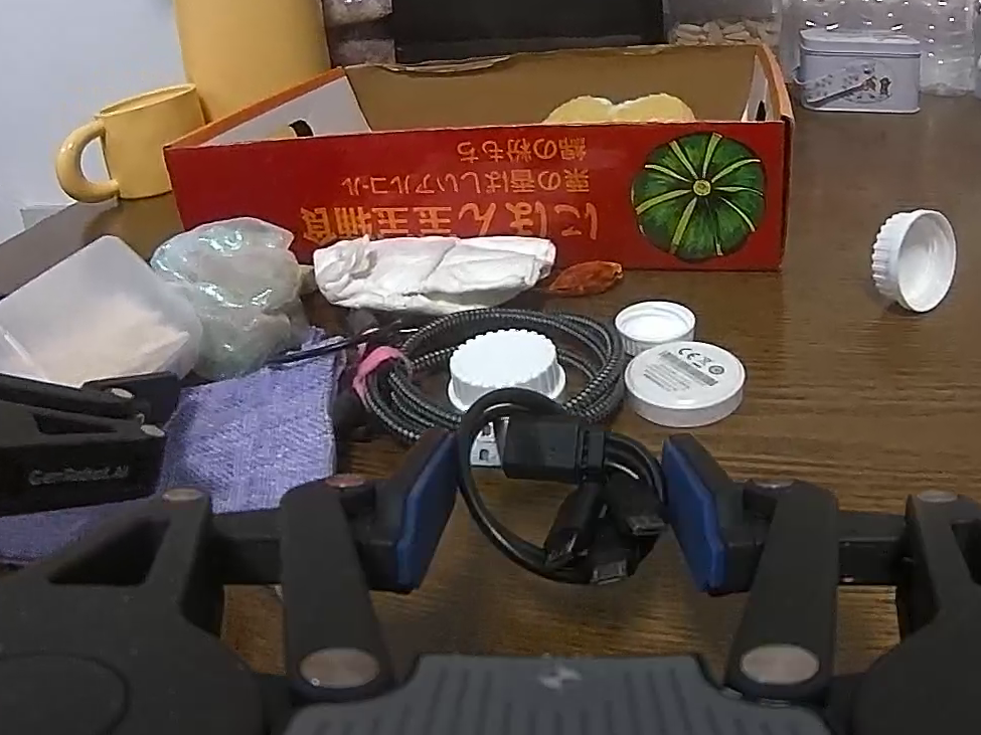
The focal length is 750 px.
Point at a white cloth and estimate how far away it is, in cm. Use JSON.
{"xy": [417, 276], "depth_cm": 30.1}
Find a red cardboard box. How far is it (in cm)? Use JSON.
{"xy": [366, 148], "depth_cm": 34.5}
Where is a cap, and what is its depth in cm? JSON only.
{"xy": [915, 252], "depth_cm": 28.3}
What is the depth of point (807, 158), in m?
0.493
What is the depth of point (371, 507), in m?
0.099
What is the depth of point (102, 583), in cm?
7.0
